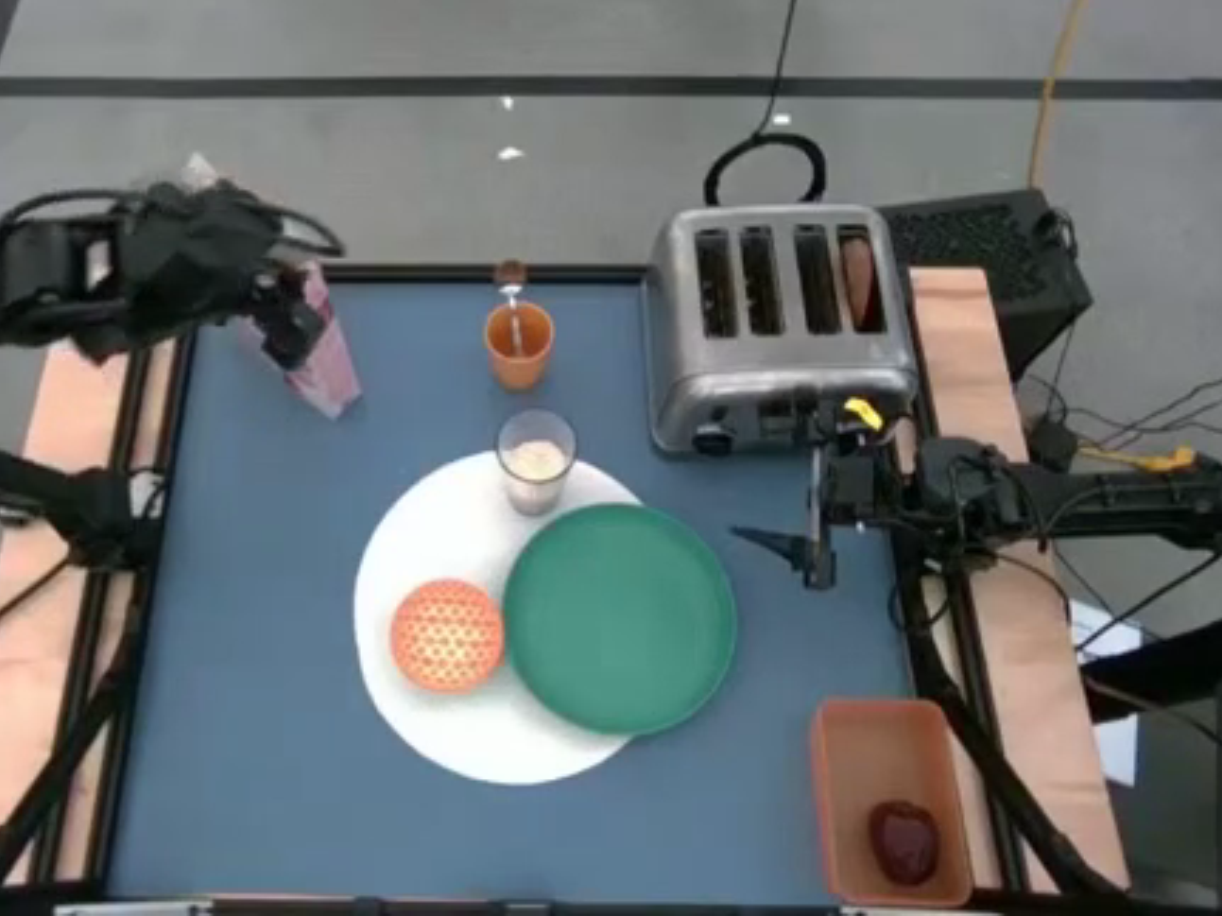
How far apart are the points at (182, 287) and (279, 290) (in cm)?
12.6
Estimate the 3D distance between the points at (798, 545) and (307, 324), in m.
0.498
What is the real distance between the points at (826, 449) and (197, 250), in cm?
62.3
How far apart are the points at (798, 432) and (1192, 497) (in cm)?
35.9
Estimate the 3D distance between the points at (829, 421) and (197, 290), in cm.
59.6
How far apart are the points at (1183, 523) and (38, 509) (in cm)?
111.2
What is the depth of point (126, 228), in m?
0.608
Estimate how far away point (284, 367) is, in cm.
72.5
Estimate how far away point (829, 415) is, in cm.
88.1
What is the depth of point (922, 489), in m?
0.806
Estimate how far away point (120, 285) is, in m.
0.586
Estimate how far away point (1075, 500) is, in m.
0.846
